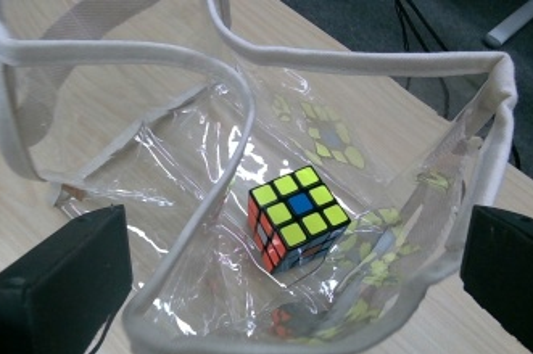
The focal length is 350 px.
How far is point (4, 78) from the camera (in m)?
0.137
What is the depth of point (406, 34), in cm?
138.6
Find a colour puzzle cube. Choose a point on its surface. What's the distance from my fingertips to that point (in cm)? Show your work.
Where the fingertips would meet: pixel (291, 213), depth ≈ 11.2 cm
Colour puzzle cube: pixel (298, 221), depth ≈ 25.7 cm
Ahead = object depth - fingertip depth = 25.7 - 11.2 = 14.5 cm
Right of the fingertips ≈ 1.7 cm
Down from the fingertips ≈ 1.4 cm
Straight-line distance = √(ahead² + right² + down²) = √(14.5² + 1.7² + 1.4²) = 14.7 cm
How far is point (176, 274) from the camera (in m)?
0.285
